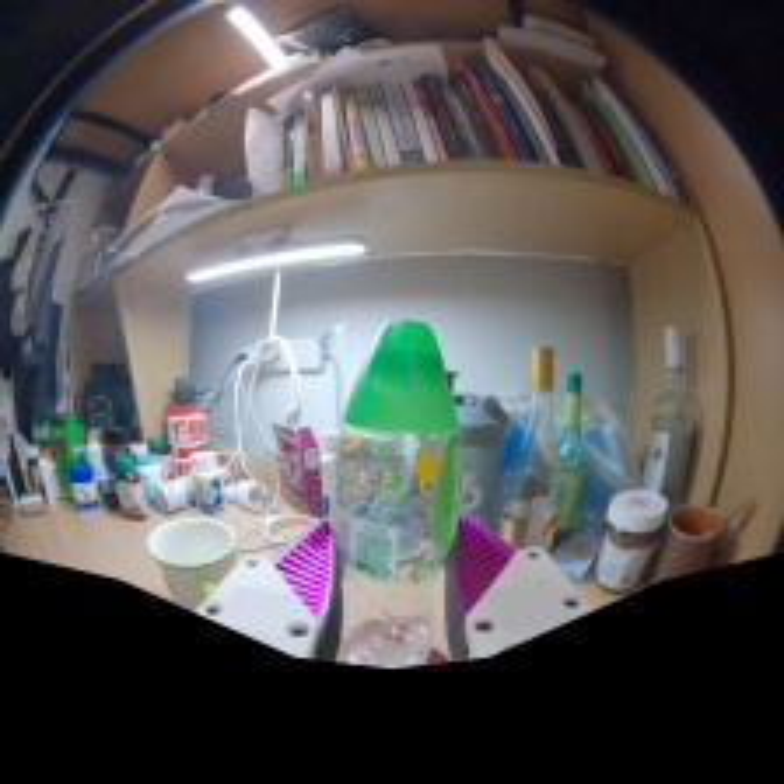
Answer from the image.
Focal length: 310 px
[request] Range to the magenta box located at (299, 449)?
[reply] Roughly 46 cm.
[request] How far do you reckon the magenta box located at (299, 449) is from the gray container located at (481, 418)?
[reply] Roughly 28 cm.
